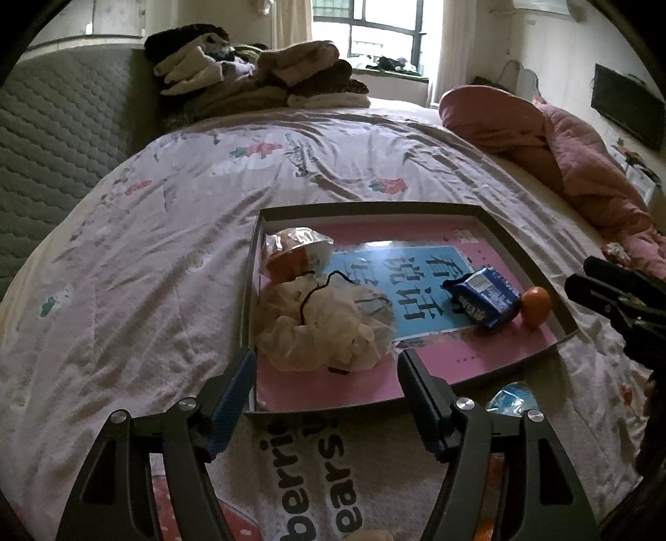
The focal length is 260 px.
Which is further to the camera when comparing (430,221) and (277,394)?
(430,221)

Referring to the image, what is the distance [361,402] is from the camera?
0.162 m

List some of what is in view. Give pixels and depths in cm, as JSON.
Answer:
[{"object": "shallow tray", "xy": [503, 352], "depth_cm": 18.2}, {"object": "wrapped orange snack", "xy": [291, 254], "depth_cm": 19.6}, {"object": "bed", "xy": [175, 258], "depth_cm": 25.2}]

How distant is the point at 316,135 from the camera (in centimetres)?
54.6

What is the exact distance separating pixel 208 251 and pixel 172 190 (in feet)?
0.707

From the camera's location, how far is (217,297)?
0.736ft

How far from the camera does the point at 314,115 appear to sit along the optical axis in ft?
2.249

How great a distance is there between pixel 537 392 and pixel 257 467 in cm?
23.1

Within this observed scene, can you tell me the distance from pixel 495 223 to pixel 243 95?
1.127m

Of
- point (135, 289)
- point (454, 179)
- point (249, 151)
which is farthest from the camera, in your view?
point (249, 151)

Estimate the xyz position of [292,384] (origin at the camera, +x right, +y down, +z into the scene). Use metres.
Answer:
(-0.026, 0.069, 0.169)

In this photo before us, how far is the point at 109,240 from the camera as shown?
27.7cm

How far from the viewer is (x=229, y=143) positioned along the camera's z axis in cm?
51.0

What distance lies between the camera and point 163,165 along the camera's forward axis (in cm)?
45.1

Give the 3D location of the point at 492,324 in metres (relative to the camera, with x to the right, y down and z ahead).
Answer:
(0.136, 0.032, 0.181)

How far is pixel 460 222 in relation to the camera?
0.316 metres

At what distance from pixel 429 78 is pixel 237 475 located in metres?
3.270

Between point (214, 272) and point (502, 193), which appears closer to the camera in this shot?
point (214, 272)
